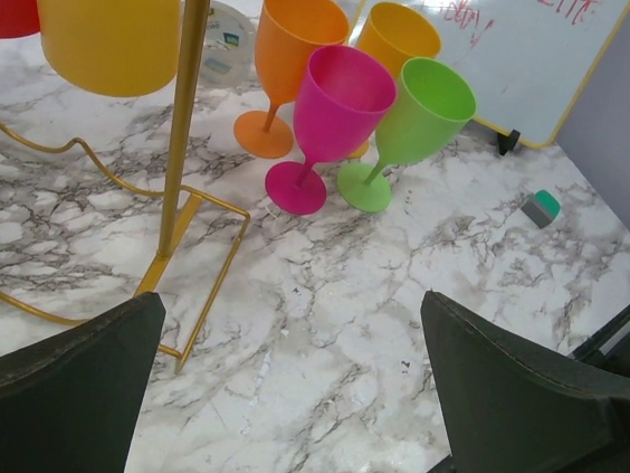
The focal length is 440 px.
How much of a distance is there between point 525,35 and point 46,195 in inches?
25.69

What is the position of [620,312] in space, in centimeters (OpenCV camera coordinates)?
(43.2, 10.8, 61.3)

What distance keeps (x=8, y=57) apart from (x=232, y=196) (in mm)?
282

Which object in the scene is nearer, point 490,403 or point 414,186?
point 490,403

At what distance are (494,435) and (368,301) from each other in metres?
0.384

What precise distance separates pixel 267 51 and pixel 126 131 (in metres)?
0.182

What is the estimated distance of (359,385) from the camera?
42.5cm

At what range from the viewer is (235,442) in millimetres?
361

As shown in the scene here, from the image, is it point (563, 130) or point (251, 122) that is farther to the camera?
point (563, 130)

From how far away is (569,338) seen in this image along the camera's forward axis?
1.817 feet

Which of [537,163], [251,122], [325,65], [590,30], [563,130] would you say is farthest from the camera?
[563,130]

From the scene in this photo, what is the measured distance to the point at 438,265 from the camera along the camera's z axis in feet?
1.755

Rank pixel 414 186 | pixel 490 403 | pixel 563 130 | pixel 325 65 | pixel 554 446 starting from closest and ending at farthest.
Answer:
pixel 554 446 < pixel 490 403 < pixel 325 65 < pixel 414 186 < pixel 563 130

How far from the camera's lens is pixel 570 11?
62.6 centimetres

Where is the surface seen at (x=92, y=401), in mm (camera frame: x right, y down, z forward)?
(-52, 38, 99)

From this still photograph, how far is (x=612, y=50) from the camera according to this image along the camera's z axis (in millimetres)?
704

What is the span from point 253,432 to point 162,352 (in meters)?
0.104

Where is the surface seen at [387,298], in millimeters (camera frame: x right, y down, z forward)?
(80, 68, 486)

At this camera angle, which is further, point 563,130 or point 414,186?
point 563,130

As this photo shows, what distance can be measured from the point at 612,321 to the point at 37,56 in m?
0.793

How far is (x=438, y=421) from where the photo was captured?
0.435 metres

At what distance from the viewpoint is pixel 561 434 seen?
0.067m

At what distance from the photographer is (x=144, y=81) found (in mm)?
278
